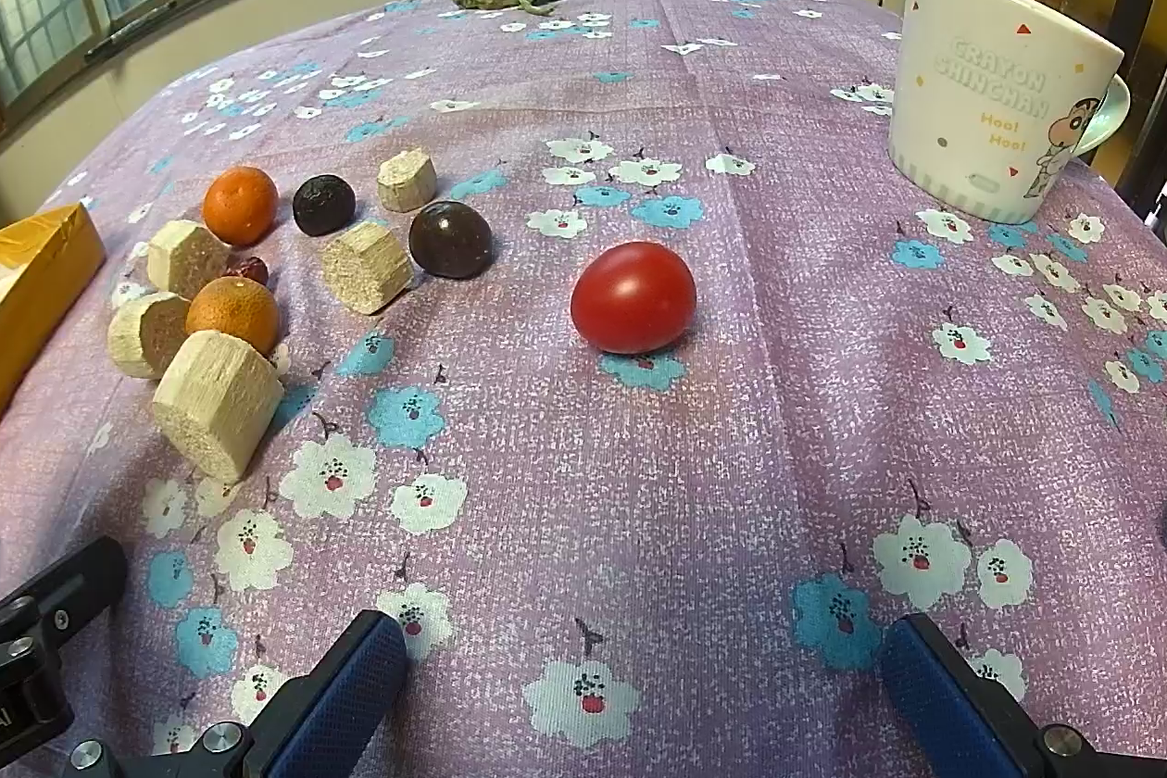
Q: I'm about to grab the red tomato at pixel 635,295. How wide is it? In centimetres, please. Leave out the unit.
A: 3.2
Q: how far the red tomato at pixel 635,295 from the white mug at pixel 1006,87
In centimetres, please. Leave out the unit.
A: 17.0
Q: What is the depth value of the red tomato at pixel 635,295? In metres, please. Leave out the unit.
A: 0.135
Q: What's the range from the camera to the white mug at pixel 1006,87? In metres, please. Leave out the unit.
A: 0.147
